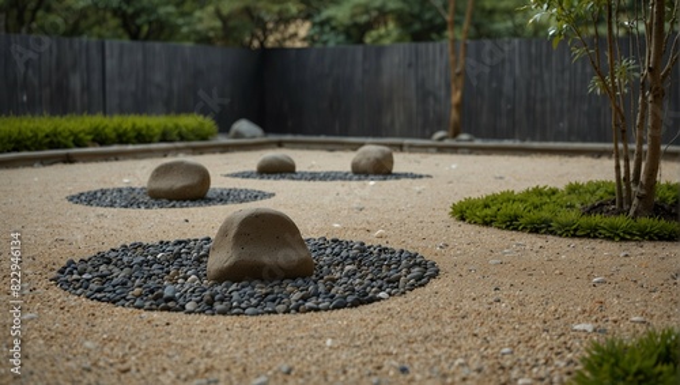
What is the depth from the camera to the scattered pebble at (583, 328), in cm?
358.4
